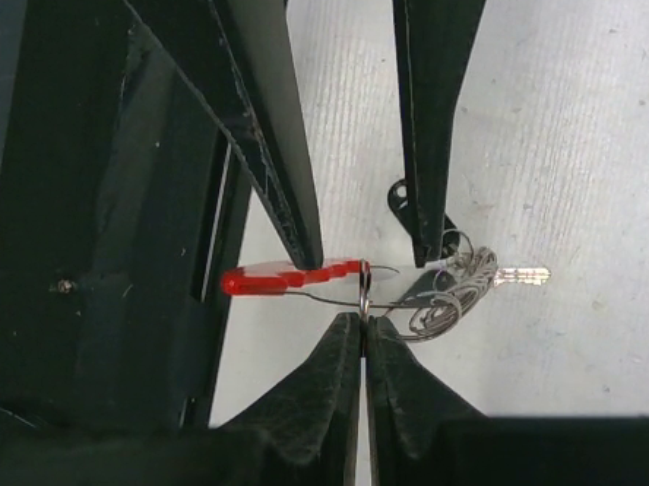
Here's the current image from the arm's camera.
The range from the camera to the spot at pixel (75, 416) is 350 millimetres.
Of the spot at pixel (499, 434) and the spot at pixel (334, 194), the more remote from the camera is the spot at pixel (334, 194).
The scene depth at the spot at pixel (104, 117) is 347 millimetres.
